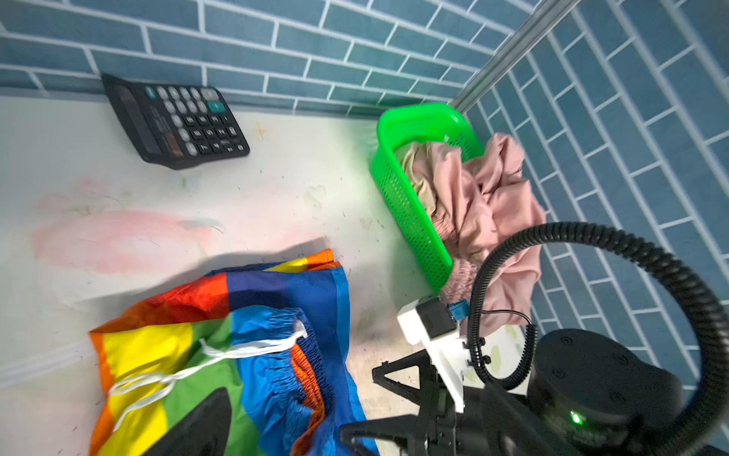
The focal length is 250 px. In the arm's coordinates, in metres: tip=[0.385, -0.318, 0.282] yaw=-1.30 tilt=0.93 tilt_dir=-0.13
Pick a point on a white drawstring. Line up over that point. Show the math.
White drawstring: at (269, 345)
Going straight down, the gripper lands at: (261, 368)
Offset right in the image ≈ 0.005 m
Offset up in the image ≈ 0.021 m
Image right, in the arm's axes = (cos(yaw), sin(yaw)) = (cos(-1.30), sin(-1.30)) = (0.267, -0.964)
Image up, in the arm's axes = (-sin(yaw), cos(yaw)) = (0.964, 0.267)
Move = offset right × image right + offset up × image up = 0.005 × (0.267, -0.964) + 0.021 × (0.964, 0.267) = (0.022, 0.001) m
New position = tip + move = (0.385, -0.318) + (0.022, 0.001) = (0.407, -0.317) m
Distance to move = √(0.022² + 0.001²) = 0.022 m
Already lined up (within 0.02 m)? 0.022 ≥ 0.02, so no
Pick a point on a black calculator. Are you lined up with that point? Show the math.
Black calculator: at (178, 121)
Going straight down, the gripper lands at: (261, 368)
Offset right in the image ≈ -0.134 m
Offset up in the image ≈ 0.288 m
Image right, in the arm's axes = (cos(yaw), sin(yaw)) = (cos(-1.30), sin(-1.30)) = (0.267, -0.964)
Image up, in the arm's axes = (-sin(yaw), cos(yaw)) = (0.964, 0.267)
Move = offset right × image right + offset up × image up = -0.134 × (0.267, -0.964) + 0.288 × (0.964, 0.267) = (0.242, 0.206) m
New position = tip + move = (0.385, -0.318) + (0.242, 0.206) = (0.627, -0.112) m
Distance to move = √(0.242² + 0.206²) = 0.318 m
Lined up (within 0.02 m)? 0.318 ≥ 0.02, so no
